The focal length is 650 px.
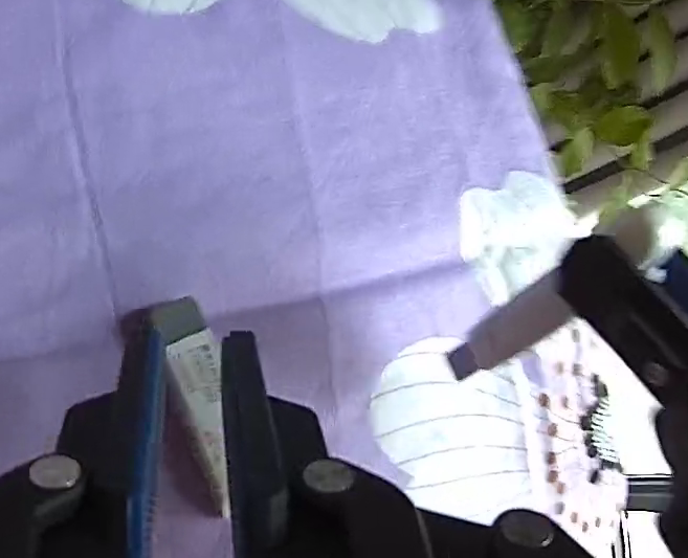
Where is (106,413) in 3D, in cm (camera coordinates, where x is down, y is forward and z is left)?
(2.1, 9.0, 3.4)

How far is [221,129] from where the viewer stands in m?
0.200

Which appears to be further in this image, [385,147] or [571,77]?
[571,77]

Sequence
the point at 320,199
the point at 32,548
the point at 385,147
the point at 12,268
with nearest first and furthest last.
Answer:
1. the point at 32,548
2. the point at 12,268
3. the point at 320,199
4. the point at 385,147

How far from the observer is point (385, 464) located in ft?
0.696

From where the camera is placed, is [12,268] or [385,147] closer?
[12,268]

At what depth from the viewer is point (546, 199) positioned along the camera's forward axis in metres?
0.281

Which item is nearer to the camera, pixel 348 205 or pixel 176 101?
pixel 176 101

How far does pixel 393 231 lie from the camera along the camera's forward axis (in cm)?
22.9

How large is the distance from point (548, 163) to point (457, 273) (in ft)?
0.285

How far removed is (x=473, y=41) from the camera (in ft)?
0.913

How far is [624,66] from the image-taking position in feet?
1.835

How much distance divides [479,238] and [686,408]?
0.464 feet

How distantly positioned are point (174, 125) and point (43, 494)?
14.5 cm

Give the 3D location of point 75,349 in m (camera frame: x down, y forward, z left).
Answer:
(0.021, 0.164, 0.072)

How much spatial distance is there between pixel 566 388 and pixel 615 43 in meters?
0.422

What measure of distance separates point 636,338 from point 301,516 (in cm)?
9.3

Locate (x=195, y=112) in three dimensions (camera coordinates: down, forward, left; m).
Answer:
(-0.053, 0.196, 0.047)

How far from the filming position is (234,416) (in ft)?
0.315

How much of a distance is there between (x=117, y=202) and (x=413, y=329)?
0.110m

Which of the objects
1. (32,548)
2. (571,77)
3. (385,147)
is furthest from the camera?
(571,77)

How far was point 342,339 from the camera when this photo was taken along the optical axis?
0.691 ft

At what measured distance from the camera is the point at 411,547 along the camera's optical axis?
7.0 cm
